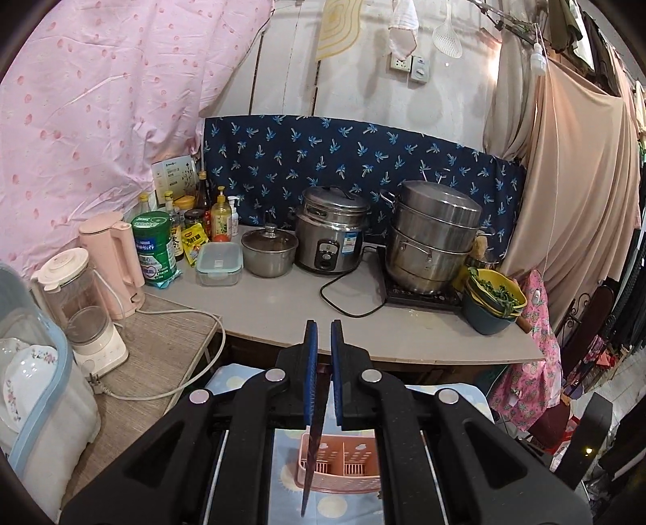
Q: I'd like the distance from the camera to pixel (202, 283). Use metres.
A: 0.710 metres
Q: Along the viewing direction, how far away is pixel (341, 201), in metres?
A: 0.766 metres
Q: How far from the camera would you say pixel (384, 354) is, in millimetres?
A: 580 millimetres
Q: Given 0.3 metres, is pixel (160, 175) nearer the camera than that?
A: No
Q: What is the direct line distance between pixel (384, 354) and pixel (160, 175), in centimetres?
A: 96.6 centimetres
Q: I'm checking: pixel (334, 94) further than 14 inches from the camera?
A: Yes
